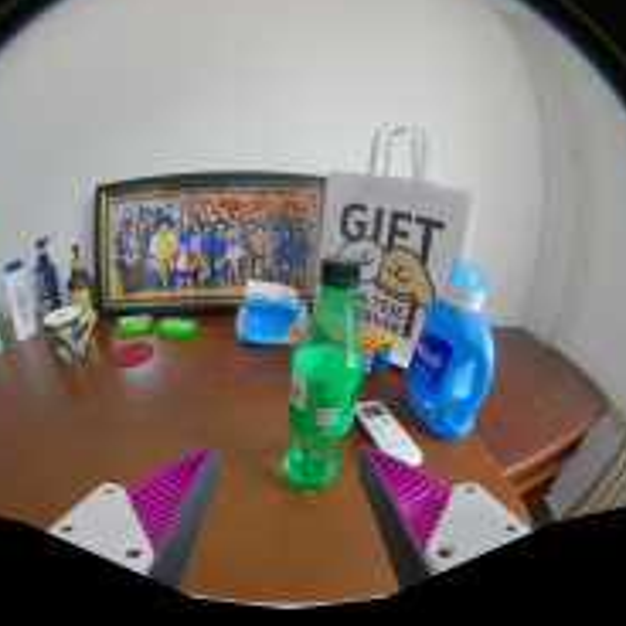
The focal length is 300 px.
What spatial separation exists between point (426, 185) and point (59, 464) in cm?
69.3

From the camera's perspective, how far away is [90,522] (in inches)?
2.18

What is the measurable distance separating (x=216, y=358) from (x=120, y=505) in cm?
47.3

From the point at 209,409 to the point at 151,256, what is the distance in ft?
1.484

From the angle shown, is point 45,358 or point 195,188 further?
point 195,188

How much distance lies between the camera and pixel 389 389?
1.619 feet

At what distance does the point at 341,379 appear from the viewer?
0.755 ft

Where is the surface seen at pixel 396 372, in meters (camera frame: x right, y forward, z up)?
(0.161, 0.546, -0.111)

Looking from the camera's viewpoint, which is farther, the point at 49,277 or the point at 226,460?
the point at 49,277

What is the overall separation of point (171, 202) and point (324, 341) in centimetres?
61.8

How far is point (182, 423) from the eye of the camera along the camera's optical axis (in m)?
0.363

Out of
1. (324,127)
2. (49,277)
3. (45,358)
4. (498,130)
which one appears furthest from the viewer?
(498,130)

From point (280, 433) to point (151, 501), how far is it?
30.4 centimetres

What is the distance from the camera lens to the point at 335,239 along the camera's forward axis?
0.607 metres

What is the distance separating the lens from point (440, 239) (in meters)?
0.455

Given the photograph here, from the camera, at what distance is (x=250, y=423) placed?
0.384 metres

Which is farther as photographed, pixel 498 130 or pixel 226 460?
pixel 498 130

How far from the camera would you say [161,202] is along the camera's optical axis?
2.076ft

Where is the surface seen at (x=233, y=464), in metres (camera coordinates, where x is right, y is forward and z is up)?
(-0.093, 0.313, -0.179)

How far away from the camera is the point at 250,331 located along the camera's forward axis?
577 mm

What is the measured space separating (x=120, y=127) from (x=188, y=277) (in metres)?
0.493

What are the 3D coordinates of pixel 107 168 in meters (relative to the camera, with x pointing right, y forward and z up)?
(-0.540, 0.585, 0.411)

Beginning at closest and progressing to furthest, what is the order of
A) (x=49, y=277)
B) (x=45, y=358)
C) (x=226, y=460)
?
(x=226, y=460) < (x=45, y=358) < (x=49, y=277)
